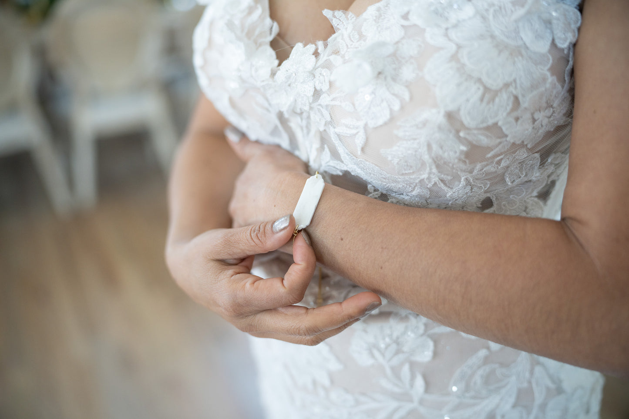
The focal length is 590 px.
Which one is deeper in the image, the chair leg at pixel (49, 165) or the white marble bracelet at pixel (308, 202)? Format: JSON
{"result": "chair leg"}
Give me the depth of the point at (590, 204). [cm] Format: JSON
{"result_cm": 39.9}
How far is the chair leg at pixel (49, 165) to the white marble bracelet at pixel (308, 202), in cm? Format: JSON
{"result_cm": 155.9}
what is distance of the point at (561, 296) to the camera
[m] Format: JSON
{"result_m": 0.401}
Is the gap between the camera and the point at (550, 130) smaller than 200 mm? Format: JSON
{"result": false}
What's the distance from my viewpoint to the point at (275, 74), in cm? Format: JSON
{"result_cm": 52.4}
